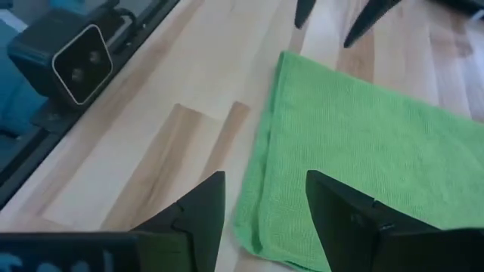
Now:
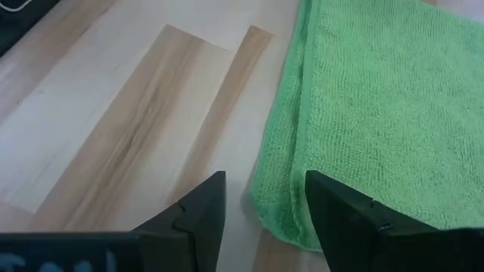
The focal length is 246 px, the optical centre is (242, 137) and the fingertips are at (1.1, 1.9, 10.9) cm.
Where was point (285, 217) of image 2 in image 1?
[255, 239]
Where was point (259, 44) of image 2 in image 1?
[241, 115]
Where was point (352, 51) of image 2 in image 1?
[306, 118]
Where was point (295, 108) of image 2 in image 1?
[264, 163]
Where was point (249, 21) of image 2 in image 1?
[233, 97]
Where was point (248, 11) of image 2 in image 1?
[233, 90]
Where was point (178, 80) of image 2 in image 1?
[184, 144]
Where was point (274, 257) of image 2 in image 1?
[247, 267]
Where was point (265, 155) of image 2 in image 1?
[242, 196]
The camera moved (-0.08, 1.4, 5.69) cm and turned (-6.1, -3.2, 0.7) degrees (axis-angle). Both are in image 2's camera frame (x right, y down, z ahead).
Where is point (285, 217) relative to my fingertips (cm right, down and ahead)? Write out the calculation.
Same point in image 1: (255, 239)
Lens distortion: small
Corrected for the turn = (255, 239) rotated by (6.1, 3.2, -0.7) degrees = (269, 210)
Parallax in x = 269 - 285 = -16 px
Pixels from centre = 269 - 242 = 27 px
Depth = (focal length · move right - pixels from centre · move ahead) / parallax = (246 · (-0.08) - 27 · 5.69) / (-16) = (-19.68 - 153.63) / (-16) = -173.31 / (-16) = 10.8 cm
Right of the camera = (x - centre x) · depth / focal length = (285 - 242) · 10.8 / 246 = 1.9 cm
Down from the camera = (y - centre y) · depth / focal length = (217 - 137) · 10.8 / 246 = 3.5 cm
Offset = (right, down, depth) - fingertips = (1.9, 3.5, 10.8) - (1.1, 1.9, 10.9) = (0.8, 1.6, -0.1) cm
Between the fingers? maybe
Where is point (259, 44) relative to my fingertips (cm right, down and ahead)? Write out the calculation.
Same point in image 1: (241, 115)
Lens distortion: small
Corrected for the turn = (241, 115) rotated by (6.1, 3.2, -0.7) degrees = (254, 88)
Parallax in y = 88 - 44 = 44 px
Pixels from centre = 88 - 137 = -49 px
Depth = (focal length · move down - pixels from centre · move ahead) / parallax = (246 · 1.4 - (-49) · 5.69) / 44 = (344.4 - (-278.81)) / 44 = 623.21 / 44 = 14.2 cm
Right of the camera = (x - centre x) · depth / focal length = (259 - 242) · 14.2 / 246 = 1.0 cm
Down from the camera = (y - centre y) · depth / focal length = (44 - 137) · 14.2 / 246 = -5.4 cm
Offset = (right, down, depth) - fingertips = (1.0, -5.4, 14.2) - (1.1, 1.9, 10.9) = (-0.1, -7.3, 3.3) cm
Between the fingers? no
